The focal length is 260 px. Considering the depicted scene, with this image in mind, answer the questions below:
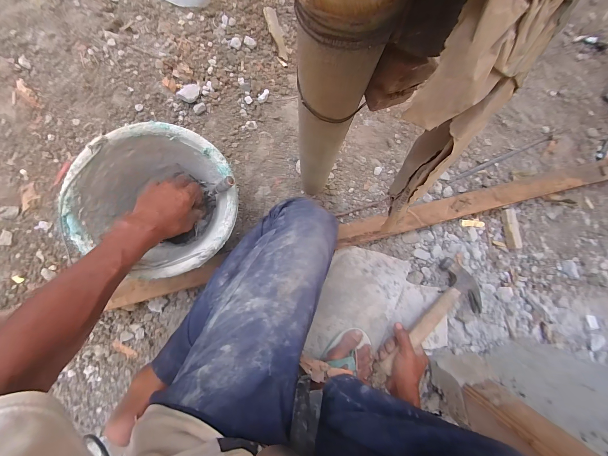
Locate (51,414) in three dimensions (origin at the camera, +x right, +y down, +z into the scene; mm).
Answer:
(-204, 151, 210)

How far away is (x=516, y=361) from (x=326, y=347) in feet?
1.350

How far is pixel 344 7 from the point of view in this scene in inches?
4.41

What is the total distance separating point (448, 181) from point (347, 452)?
1.985 feet

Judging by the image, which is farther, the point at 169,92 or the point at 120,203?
the point at 169,92

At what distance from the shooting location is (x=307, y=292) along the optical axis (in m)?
0.431

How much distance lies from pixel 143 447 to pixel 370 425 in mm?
286

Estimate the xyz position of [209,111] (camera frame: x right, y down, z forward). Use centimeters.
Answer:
(-21.7, -26.7, 59.5)

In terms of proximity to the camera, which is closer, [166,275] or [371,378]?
[166,275]

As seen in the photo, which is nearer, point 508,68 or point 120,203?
point 508,68

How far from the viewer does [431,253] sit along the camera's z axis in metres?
0.645

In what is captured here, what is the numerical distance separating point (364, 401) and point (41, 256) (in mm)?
710

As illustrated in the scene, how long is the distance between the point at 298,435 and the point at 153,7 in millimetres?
898

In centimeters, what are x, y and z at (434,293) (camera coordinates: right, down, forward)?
(31.0, 15.5, 61.7)

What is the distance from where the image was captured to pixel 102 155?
0.420 metres

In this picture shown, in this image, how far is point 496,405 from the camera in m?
0.451

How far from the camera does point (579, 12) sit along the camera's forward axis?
28.46 inches

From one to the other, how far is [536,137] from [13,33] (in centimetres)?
125.8

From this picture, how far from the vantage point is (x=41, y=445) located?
0.189 meters

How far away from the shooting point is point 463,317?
629 millimetres

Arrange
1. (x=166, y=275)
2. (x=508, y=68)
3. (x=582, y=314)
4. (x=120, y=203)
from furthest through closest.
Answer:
(x=582, y=314)
(x=120, y=203)
(x=166, y=275)
(x=508, y=68)

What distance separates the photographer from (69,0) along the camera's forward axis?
56.4 cm

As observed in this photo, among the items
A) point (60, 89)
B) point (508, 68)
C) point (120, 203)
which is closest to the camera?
point (508, 68)
